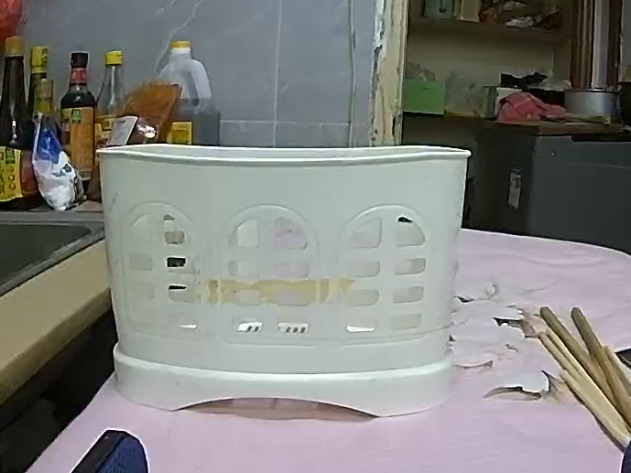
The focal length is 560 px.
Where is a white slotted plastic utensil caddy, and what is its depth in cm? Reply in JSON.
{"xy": [285, 272], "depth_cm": 25.2}
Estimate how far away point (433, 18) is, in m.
2.03
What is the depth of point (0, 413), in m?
0.27
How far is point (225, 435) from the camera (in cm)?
25.0
